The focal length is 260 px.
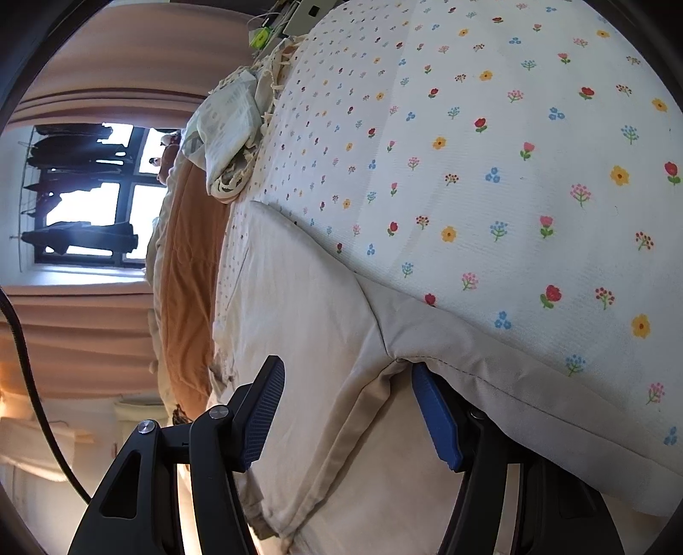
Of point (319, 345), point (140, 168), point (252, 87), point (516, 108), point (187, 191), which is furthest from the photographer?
point (140, 168)

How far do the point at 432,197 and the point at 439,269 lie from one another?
0.035 m

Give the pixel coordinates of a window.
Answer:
[94,192]

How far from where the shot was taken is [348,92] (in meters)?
0.177

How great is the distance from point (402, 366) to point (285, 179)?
0.811 ft

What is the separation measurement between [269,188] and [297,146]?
8.1cm

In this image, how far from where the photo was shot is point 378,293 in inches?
5.05

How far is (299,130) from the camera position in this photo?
251 millimetres

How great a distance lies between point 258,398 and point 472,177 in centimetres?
12.3

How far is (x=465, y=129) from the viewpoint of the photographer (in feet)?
0.309

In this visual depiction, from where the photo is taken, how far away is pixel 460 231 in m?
0.099

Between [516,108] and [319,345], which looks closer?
[516,108]

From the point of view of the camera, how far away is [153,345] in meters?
1.327

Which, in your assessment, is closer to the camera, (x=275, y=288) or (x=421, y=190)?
(x=421, y=190)

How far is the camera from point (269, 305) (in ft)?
0.905

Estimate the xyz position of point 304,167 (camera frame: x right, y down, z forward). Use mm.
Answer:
(-39, -121, 235)

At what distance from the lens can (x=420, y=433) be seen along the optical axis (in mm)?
107

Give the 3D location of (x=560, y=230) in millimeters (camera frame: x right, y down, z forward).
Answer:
(73, -21, 64)
